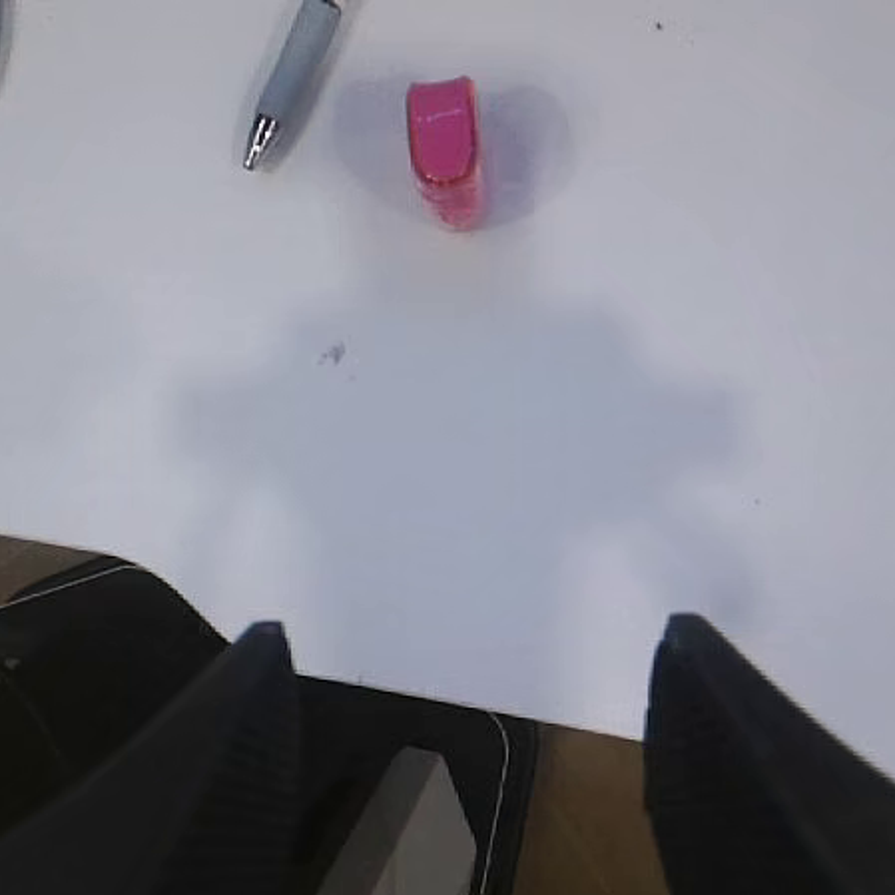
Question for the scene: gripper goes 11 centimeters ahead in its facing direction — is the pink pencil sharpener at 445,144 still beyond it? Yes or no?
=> Yes.
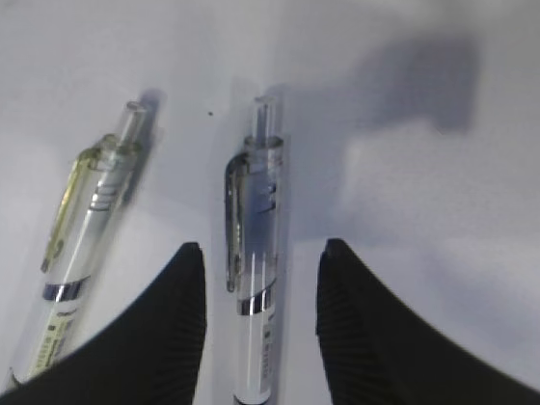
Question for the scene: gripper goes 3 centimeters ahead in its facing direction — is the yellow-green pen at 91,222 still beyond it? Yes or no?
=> No.
